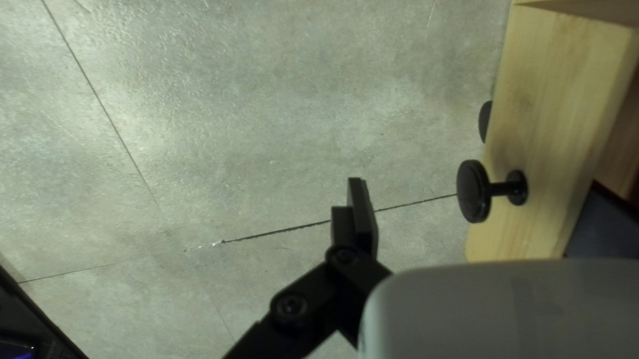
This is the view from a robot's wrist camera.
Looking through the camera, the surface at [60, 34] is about 23.4 cm away.
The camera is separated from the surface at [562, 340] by 6.4 cm.
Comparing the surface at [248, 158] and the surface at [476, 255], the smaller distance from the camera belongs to the surface at [476, 255].
